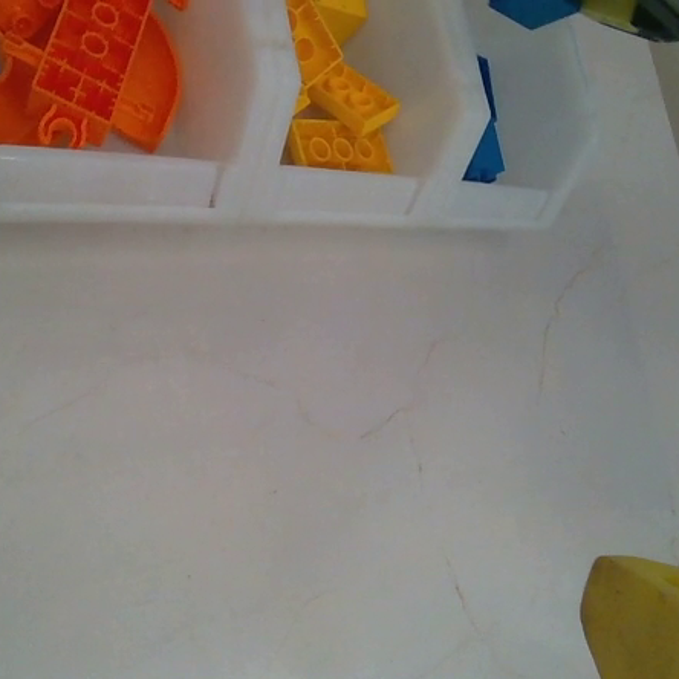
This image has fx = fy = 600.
(1) side-to-side offset of the blue lego seen at column 487, row 164 from fingertips
Solution: right 13.2 centimetres
(2) What depth does the camera see the blue lego seen at column 487, row 164 at?
Solution: 37.8 centimetres
